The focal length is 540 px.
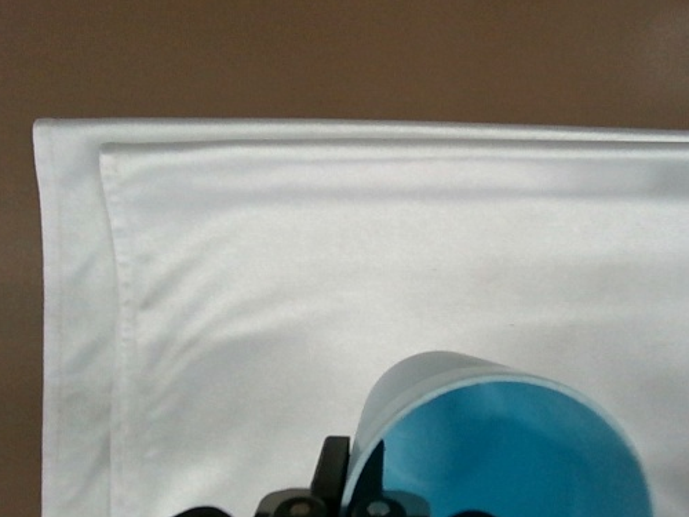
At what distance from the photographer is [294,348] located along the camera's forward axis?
0.331m

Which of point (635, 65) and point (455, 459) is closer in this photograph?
point (455, 459)

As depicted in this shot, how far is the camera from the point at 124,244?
0.334 meters

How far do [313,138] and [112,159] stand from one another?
0.398ft

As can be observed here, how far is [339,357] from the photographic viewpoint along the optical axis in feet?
1.082

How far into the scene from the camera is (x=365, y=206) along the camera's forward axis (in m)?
0.332

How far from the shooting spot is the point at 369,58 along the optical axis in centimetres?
33.8

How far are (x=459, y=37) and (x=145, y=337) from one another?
26.9 centimetres

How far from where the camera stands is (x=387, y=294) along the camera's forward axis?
330 mm

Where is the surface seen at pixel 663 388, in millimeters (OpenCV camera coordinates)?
(206, 84, 325)

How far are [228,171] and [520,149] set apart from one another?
18.1 centimetres

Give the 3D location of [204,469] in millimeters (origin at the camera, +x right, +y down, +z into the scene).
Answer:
(-86, 130, 329)

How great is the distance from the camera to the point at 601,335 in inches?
12.87

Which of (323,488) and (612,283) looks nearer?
(323,488)

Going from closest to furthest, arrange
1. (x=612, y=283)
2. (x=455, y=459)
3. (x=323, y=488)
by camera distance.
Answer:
(x=323, y=488)
(x=455, y=459)
(x=612, y=283)

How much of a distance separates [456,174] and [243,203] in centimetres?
13.3

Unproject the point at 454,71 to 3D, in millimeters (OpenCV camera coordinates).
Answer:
(69, -118, 336)

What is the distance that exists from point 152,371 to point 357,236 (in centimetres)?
15.0

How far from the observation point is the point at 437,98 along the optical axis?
0.336 metres

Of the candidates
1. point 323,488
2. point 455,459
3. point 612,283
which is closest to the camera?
point 323,488

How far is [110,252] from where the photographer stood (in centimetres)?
33.4

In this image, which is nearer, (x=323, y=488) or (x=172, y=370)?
(x=323, y=488)

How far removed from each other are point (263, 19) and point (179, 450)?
10.63 inches
